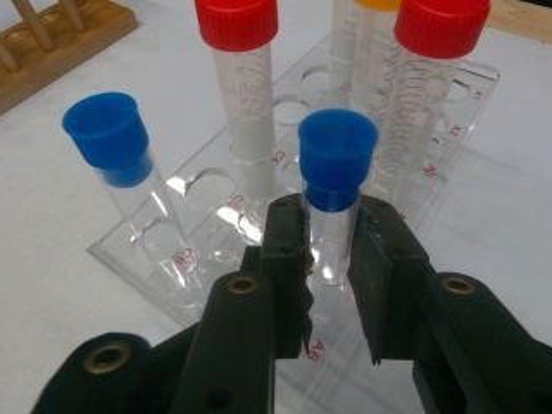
Operator: Compute the depth of pixel (25, 371) in camera coordinates. Give it in centimetres.
Robot: 16.8 cm
Operator: Compute the depth of pixel (133, 100) in camera coordinates. Give it in centimetres.
Robot: 8.8 cm
Operator: Compute the depth of pixel (59, 75) in camera coordinates. Give it in centimetres.
Robot: 29.1 cm
Operator: Compute the depth of pixel (256, 118) in camera coordinates. Give it in centimetres.
Robot: 11.7 cm
Operator: Compute the depth of pixel (309, 168) in camera coordinates. Give it in centimetres.
Robot: 6.8 cm
Operator: Compute the depth of pixel (459, 197) in camera coordinates. Give it in centimetres.
Robot: 20.4 cm
Operator: In this picture, how far from the camera is pixel (487, 244)? Give it in centimetres.
Robot: 18.7 cm
